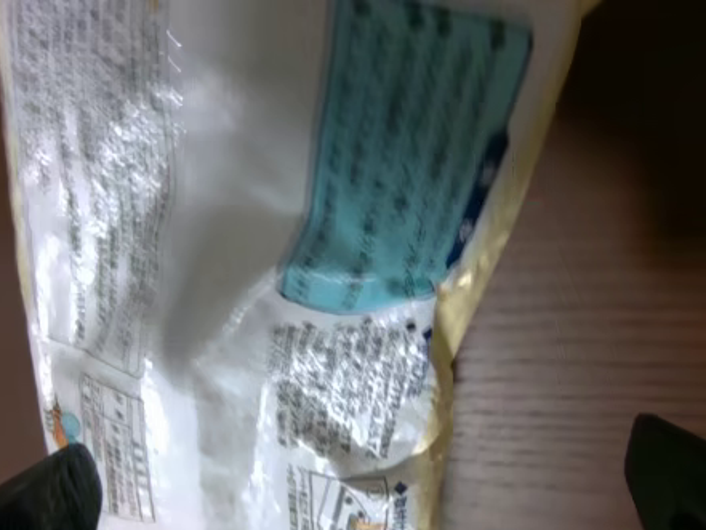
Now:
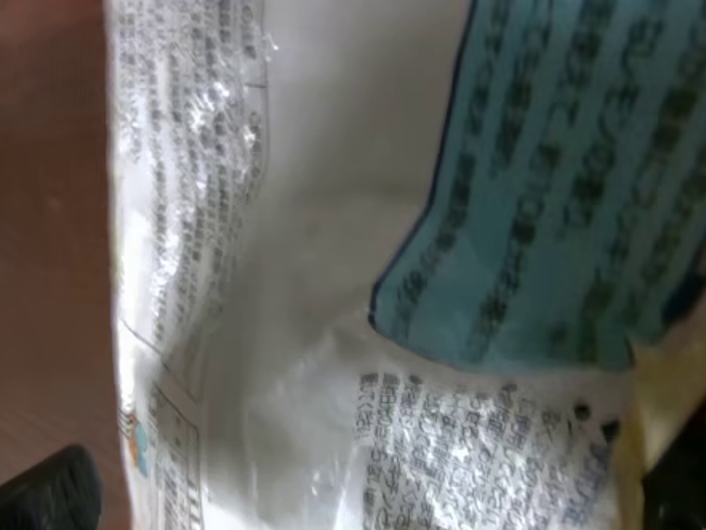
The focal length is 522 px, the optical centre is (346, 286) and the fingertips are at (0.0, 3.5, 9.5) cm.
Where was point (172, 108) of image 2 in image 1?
[84, 150]
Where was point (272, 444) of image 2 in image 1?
[209, 393]
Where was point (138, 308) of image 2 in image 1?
[54, 316]
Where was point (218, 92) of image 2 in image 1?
[129, 139]
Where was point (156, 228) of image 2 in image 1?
[71, 246]
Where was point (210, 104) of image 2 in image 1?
[122, 148]
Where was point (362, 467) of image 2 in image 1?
[274, 397]
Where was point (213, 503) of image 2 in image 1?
[159, 454]
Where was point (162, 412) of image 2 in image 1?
[99, 395]
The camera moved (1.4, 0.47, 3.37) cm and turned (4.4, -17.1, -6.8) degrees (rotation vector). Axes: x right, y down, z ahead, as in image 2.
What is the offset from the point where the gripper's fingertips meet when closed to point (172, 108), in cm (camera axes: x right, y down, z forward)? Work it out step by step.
Match in image 1: (84, 150)
Lens distortion: small
Corrected for the turn = (84, 150) rotated by (-4.4, 17.1, 6.8) degrees = (274, 184)
Parallax in x = 274 − 172 = 102 px
Pixels from centre = 274 − 346 = -72 px
Depth = (focal length × move right − pixels from centre × move ahead) ÷ parallax = (522 × 1.4 − (-72) × 3.37) ÷ 102 = (730.8 − (-242.64)) ÷ 102 = 973.44 ÷ 102 = 9.5 cm
Right of the camera = (x − centre x) × depth ÷ focal length = (172 − 346) × 9.5 ÷ 522 = -3.2 cm
Down from the camera = (y − centre y) × depth ÷ focal length = (108 − 286) × 9.5 ÷ 522 = -3.2 cm
From the fingertips = (right, down, depth) − fingertips = (-3.2, -3.2, 9.5) − (0.0, 3.5, 9.5) = (-3.2, -6.7, 0.0) cm
Is that point where the fingertips would close? no
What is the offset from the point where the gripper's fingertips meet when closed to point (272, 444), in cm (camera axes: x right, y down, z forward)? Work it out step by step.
Match in image 1: (209, 393)
Lens distortion: small
Corrected for the turn = (209, 393) rotated by (-4.4, 17.1, 6.8) degrees = (353, 423)
Parallax in x = 353 − 272 = 81 px
Pixels from centre = 353 − 346 = 7 px
Depth = (focal length × move right − pixels from centre × move ahead) ÷ parallax = (522 × 1.4 − 7 × 3.37) ÷ 81 = (730.8 − 23.59) ÷ 81 = 707.21 ÷ 81 = 8.7 cm
Right of the camera = (x − centre x) × depth ÷ focal length = (272 − 346) × 8.7 ÷ 522 = -1.2 cm
Down from the camera = (y − centre y) × depth ÷ focal length = (444 − 286) × 8.7 ÷ 522 = 2.6 cm
From the fingertips = (right, down, depth) − fingertips = (-1.2, 2.6, 8.7) − (0.0, 3.5, 9.5) = (-1.2, -0.9, -0.8) cm
Is that point where the fingertips would close? maybe
